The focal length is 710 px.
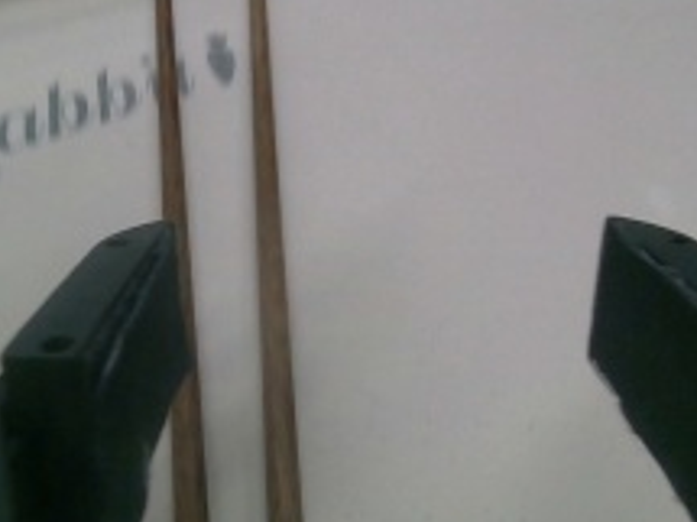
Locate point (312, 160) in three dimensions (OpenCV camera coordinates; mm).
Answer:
(-10, -27, 188)

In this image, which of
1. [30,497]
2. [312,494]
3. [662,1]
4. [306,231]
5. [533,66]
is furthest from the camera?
[662,1]

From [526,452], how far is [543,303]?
4.1cm

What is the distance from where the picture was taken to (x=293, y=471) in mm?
142

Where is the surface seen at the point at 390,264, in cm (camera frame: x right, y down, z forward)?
(1.0, 0.1, 17.6)

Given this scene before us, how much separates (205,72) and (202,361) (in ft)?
0.287

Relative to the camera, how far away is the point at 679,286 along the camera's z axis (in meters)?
0.082

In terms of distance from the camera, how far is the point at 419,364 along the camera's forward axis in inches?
6.44

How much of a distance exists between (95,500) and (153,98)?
135mm

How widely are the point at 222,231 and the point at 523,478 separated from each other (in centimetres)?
8.8

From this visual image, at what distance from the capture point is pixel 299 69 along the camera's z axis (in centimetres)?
20.5

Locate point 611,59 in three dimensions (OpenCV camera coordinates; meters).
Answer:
(0.092, -0.071, 0.248)

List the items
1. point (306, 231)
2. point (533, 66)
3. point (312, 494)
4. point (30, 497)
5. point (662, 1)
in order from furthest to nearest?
point (662, 1) → point (533, 66) → point (306, 231) → point (312, 494) → point (30, 497)

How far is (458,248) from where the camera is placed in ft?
0.606

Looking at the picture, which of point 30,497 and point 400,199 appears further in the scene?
point 400,199

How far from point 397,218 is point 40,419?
126 millimetres

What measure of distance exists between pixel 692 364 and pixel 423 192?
11.8 cm

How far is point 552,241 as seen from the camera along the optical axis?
19.5 cm

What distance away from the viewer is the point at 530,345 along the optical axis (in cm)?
17.5

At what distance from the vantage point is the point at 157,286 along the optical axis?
88 millimetres

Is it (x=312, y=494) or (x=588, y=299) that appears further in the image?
(x=588, y=299)

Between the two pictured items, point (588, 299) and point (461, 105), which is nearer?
point (588, 299)

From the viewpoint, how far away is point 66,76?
18.2 centimetres
